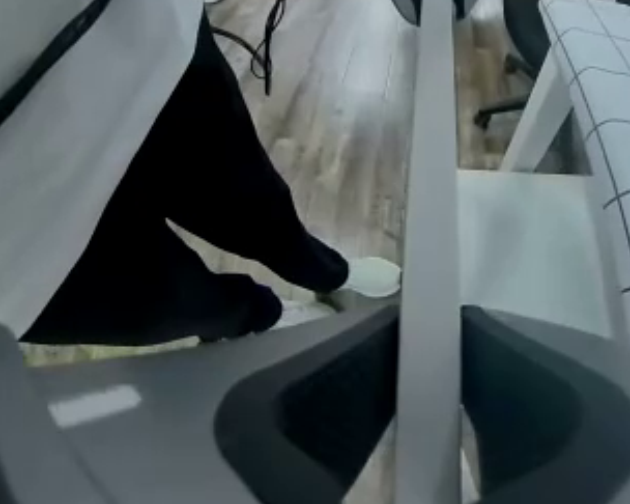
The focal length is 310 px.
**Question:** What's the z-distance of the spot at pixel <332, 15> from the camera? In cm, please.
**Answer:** It's roughly 142cm from the lens.

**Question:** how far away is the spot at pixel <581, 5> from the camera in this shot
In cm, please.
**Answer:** Roughly 20cm from the viewpoint.

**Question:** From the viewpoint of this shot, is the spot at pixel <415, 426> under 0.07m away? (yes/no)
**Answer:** No.

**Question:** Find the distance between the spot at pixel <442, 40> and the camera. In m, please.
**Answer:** Looks like 0.11m.

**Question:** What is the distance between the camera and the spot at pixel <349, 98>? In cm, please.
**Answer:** Roughly 119cm.

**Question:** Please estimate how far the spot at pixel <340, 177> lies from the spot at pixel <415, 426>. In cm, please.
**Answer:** 105cm or so.

